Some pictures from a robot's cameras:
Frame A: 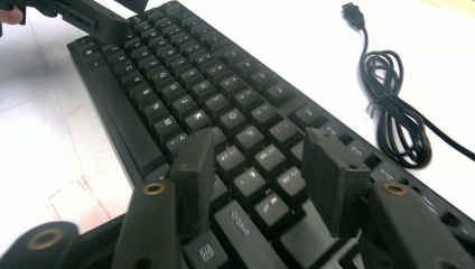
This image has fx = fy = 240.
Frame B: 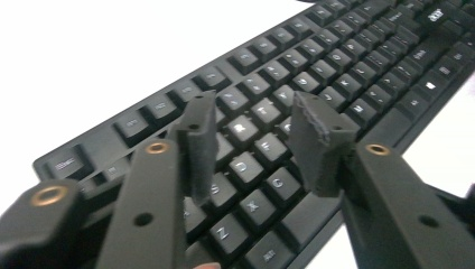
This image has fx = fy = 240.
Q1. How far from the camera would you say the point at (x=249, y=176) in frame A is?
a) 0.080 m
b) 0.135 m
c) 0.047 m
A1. b

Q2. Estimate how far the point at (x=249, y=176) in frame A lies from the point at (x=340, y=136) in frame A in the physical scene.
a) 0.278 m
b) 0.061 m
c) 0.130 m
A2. b

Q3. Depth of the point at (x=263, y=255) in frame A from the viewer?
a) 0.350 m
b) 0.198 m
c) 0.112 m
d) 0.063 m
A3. c

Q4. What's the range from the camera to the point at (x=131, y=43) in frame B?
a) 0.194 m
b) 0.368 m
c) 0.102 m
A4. a

